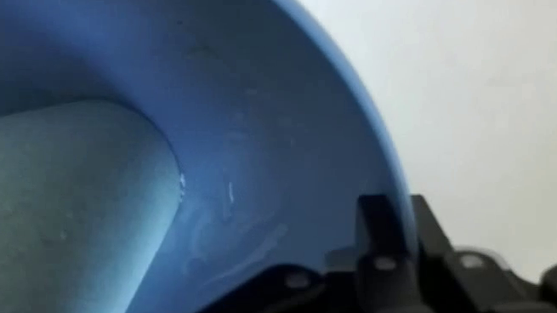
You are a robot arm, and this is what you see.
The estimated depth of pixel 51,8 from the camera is 189 millimetres.
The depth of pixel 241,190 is 208 millimetres.
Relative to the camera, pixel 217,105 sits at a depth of 204 millimetres.
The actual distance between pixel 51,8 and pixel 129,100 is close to 40 millimetres.
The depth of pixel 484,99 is 419 millimetres.
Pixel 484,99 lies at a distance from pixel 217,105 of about 268 millimetres.
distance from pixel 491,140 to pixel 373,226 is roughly 303 millimetres
